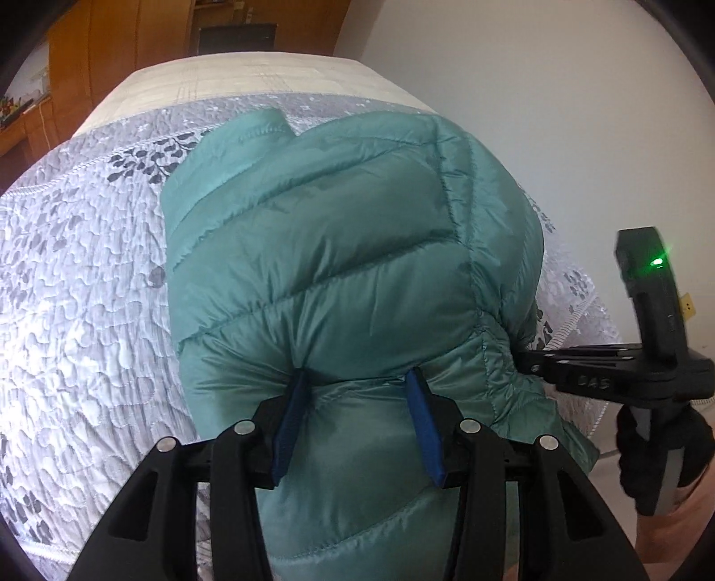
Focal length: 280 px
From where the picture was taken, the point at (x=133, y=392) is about 15 cm away.
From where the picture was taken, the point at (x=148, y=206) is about 23 cm away.
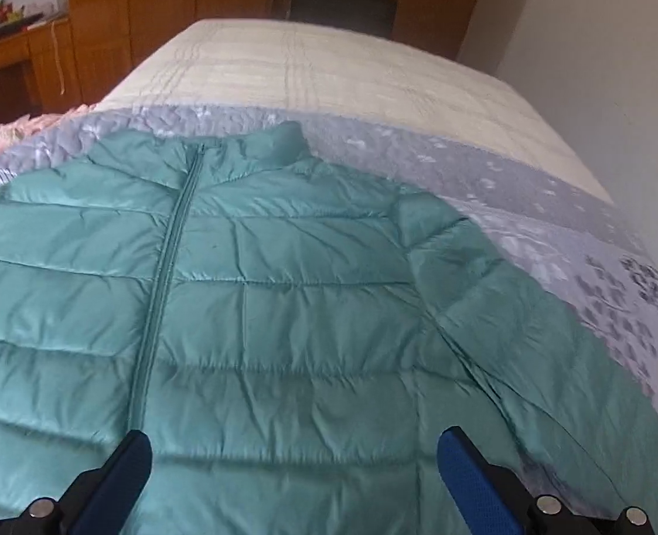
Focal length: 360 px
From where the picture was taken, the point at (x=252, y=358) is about 19 cm away.
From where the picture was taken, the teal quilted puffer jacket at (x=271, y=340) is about 20 cm away.
